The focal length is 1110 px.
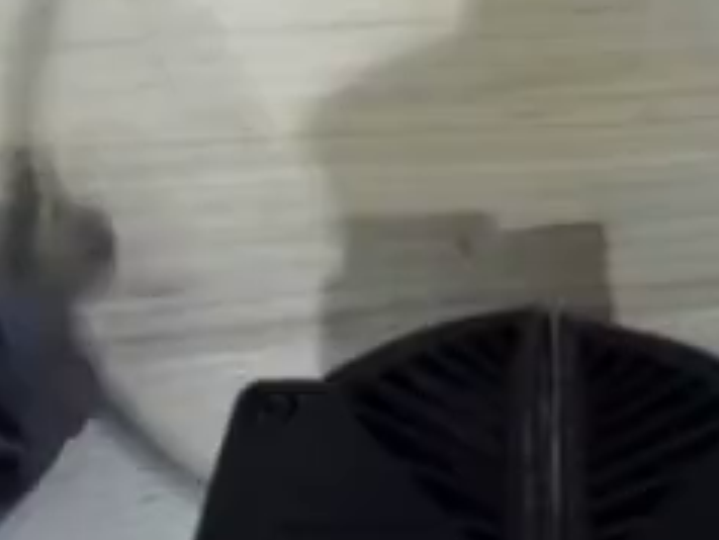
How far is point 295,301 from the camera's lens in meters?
0.216

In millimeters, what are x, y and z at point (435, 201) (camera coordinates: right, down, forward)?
(14, -13, 208)

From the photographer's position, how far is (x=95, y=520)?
23.2cm

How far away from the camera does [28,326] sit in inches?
8.56

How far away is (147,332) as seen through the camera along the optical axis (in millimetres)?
220

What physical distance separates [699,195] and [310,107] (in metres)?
0.074

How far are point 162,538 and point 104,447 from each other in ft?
0.073

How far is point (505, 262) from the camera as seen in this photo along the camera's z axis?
21.1 centimetres

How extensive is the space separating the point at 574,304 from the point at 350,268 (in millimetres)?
44

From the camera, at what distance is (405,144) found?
8.08 inches

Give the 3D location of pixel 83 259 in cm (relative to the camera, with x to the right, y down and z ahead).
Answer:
(-5.0, -0.2, 21.6)

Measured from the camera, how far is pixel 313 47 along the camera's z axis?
20.1cm

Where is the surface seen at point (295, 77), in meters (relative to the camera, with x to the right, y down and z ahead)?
(-0.011, -0.035, 0.203)

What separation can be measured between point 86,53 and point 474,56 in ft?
0.224

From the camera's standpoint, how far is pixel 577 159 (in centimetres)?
20.4

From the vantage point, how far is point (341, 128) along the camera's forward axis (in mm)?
205

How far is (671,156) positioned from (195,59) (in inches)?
3.48
